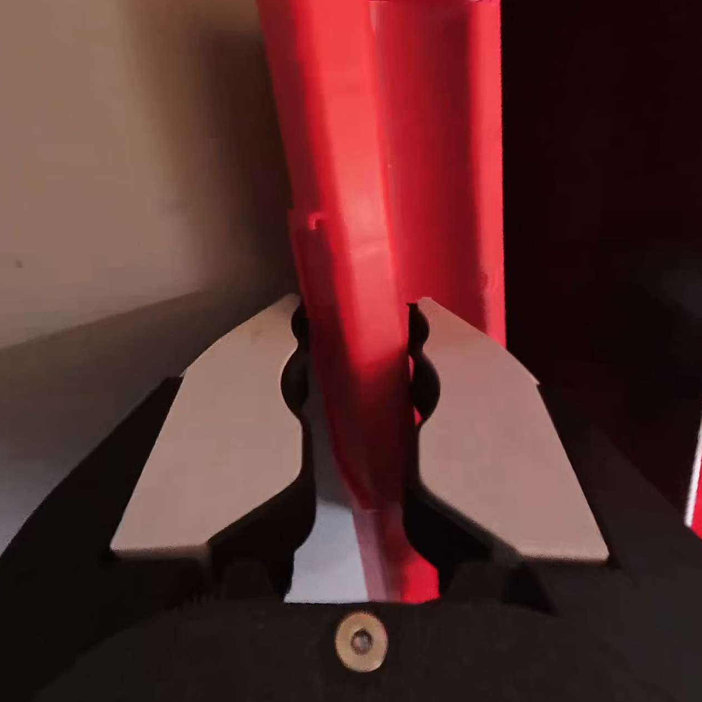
Depth reading at the red bin seen at (350,201)?
(1) 11.8 inches (2) 6.5 inches (3) 3.6 inches
3
Depth reading at the spot at (319,552)?
(1) 13.0 inches (2) 4.0 inches (3) 7.2 inches (4) 23.5 inches
3
Depth reading at the spot at (552,10)?
(1) 4.7 inches (2) 2.4 inches (3) 0.6 inches (4) 1.2 inches
1
Depth reading at the spot at (575,17)?
(1) 4.5 inches (2) 8.9 inches (3) 17.7 inches (4) 2.2 inches
1
Depth reading at the spot at (627,161)?
(1) 24.8 inches (2) 7.9 inches (3) 14.0 inches (4) 4.4 inches
4
Depth reading at the spot at (342,556)?
(1) 7.4 inches (2) 4.8 inches (3) 3.1 inches
1
